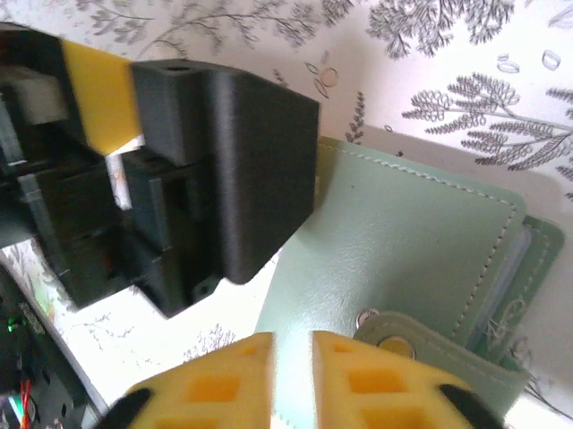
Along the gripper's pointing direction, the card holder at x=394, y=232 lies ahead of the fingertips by 0.024 m.
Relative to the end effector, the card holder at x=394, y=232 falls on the right.
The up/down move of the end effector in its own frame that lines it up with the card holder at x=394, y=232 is 0.022 m up.
